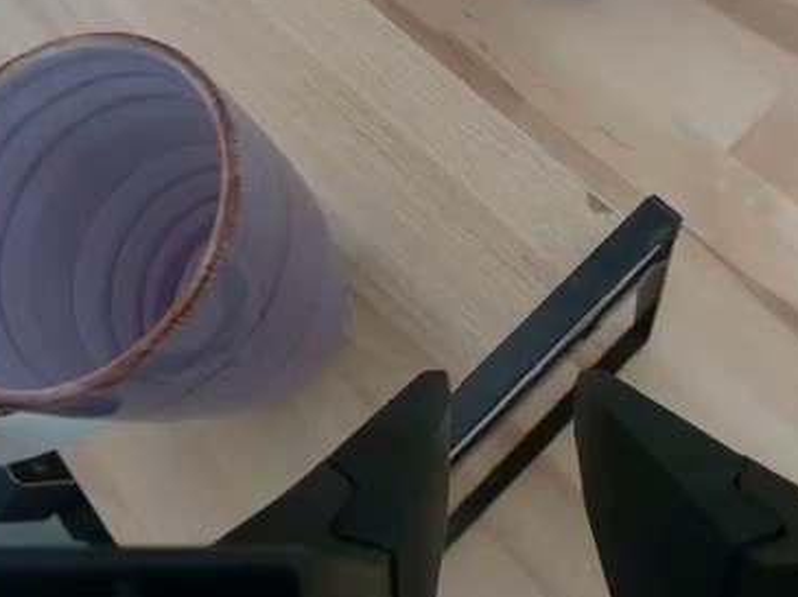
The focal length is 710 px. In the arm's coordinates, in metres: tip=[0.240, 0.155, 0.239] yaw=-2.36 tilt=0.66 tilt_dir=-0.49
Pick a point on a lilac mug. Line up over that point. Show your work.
Lilac mug: pixel (119, 281)
Going straight down, the gripper lands at: (594, 448)
Offset right in the picture: about -0.131 m
Offset up in the picture: about 0.043 m
Picture right, in the arm's axes = (cos(yaw), sin(yaw)) = (cos(-2.36), sin(-2.36)) = (-0.710, -0.704)
Picture up, in the arm's axes = (-sin(yaw), cos(yaw)) = (0.704, -0.710)
Move = offset right * picture right + offset up * picture up = -0.131 * (-0.710, -0.704) + 0.043 * (0.704, -0.710) = (0.123, 0.062) m
Goal = tip + move = (0.240, 0.155) + (0.123, 0.062) = (0.363, 0.217) m
Length of the move = sqrt(0.123^2 + 0.062^2) = 0.138 m
Lined up before moving (within 0.02 m)? 0.138 >= 0.02, so no
